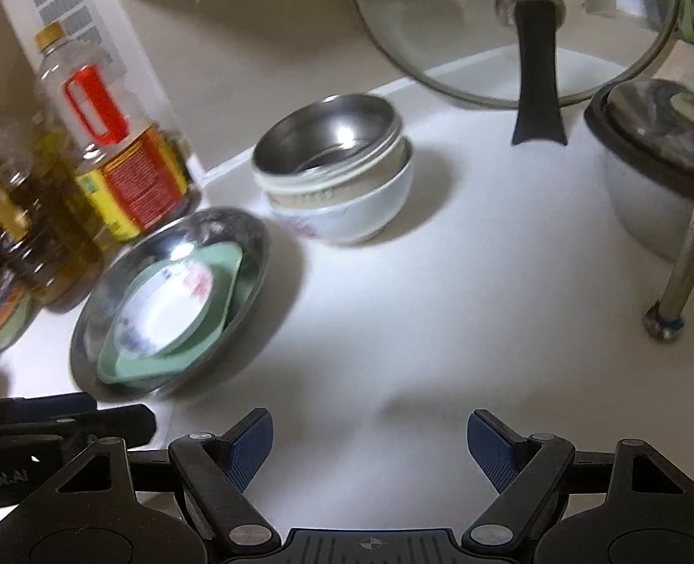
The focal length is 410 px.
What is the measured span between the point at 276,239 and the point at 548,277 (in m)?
0.238

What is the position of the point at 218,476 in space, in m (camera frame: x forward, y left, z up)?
(0.074, 0.027, -0.038)

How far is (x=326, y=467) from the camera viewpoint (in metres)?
0.217

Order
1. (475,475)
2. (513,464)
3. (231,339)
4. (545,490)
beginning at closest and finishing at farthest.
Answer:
1. (545,490)
2. (513,464)
3. (475,475)
4. (231,339)

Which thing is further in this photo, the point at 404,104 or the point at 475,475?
the point at 404,104

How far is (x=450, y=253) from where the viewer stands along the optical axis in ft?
1.006

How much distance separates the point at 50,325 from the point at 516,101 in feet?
2.098

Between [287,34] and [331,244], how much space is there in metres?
0.219

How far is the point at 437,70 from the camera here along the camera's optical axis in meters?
0.442

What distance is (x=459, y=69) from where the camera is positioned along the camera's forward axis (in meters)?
0.447

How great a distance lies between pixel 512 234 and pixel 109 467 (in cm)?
30.2

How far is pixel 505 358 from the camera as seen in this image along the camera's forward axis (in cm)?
23.3

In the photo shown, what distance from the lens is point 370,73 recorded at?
416mm

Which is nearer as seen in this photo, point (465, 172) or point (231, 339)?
point (231, 339)

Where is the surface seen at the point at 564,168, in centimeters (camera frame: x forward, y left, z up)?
(34.4, -20.5, 11.3)

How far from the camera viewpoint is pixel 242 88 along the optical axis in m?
0.364

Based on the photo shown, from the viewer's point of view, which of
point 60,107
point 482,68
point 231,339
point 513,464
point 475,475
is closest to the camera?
point 513,464

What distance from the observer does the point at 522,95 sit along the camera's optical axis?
0.343m

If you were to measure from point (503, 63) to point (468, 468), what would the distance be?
49.9cm

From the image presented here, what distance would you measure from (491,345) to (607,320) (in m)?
0.083

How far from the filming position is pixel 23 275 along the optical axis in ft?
1.240

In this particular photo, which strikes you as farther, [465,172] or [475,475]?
[465,172]

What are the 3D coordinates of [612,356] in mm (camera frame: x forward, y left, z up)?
(211, -162, -42)
